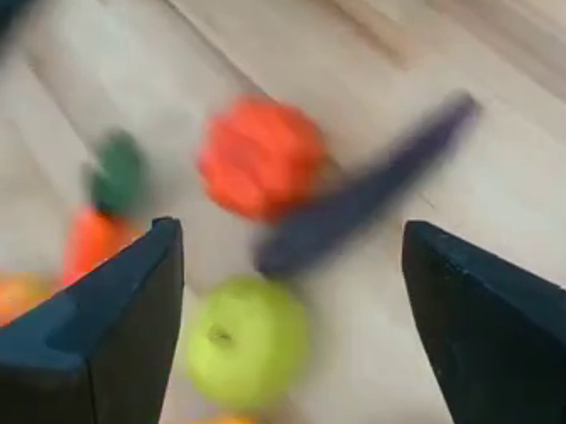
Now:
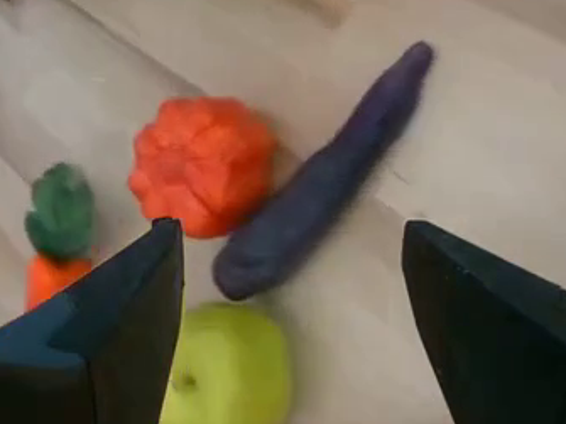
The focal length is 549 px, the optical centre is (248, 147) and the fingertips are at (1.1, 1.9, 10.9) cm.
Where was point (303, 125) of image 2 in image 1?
[351, 141]
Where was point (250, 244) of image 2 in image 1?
[288, 232]
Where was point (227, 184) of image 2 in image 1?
[282, 177]
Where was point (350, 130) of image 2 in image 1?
[391, 154]
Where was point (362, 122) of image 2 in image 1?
[403, 149]
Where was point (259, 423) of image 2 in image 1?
[277, 383]
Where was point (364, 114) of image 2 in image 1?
[406, 143]
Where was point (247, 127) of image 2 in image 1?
[304, 133]
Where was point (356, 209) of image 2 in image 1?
[382, 219]
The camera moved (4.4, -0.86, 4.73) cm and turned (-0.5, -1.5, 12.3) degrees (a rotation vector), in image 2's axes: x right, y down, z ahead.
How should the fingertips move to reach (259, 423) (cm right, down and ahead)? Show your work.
In image 1: (277, 383)
Lens distortion: small
Corrected for the turn = (277, 383) rotated by (0.5, 1.5, -12.3) degrees = (340, 365)
Disparity in x = 340 - 259 = 81 px
Pixels from centre = 340 - 248 = 92 px
Depth = (focal length × move right - pixels from centre × move ahead) / disparity = (549 × 4.4 - 92 × 4.73) / 81 = (2415.6 - 435.16) / 81 = 1980.44 / 81 = 24.4 cm
Right of the camera = (x - centre x) × depth / focal length = (259 - 248) × 24.4 / 549 = 0.5 cm
Down from the camera = (y - centre y) × depth / focal length = (423 - 147) × 24.4 / 549 = 12.3 cm
Offset = (right, down, depth) - fingertips = (0.5, 12.3, 24.4) - (1.1, 1.9, 10.9) = (-0.6, 10.4, 13.5) cm
Between the fingers? no
